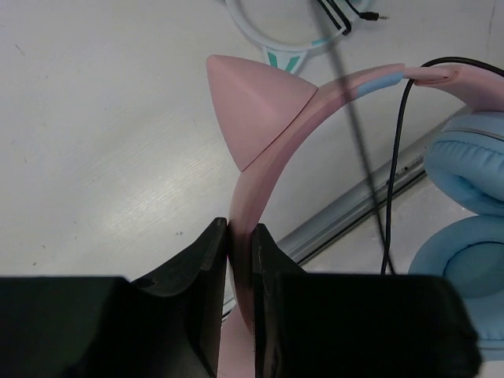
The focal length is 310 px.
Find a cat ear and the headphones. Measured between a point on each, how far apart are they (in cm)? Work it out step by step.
Cat ear: pixel (257, 98), depth: about 12.2 cm
Headphones: pixel (268, 109), depth: about 12.2 cm
Gap in the image plane: about 0.6 cm
Depth gap = 12.2 - 12.2 = 0.0 cm
Total distance = sqrt(gap in the image plane^2 + depth gap^2) = sqrt(0.6^2 + 0.0^2) = 0.6 cm
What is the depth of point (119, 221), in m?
0.39
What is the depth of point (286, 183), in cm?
39.3
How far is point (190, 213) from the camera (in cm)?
39.2
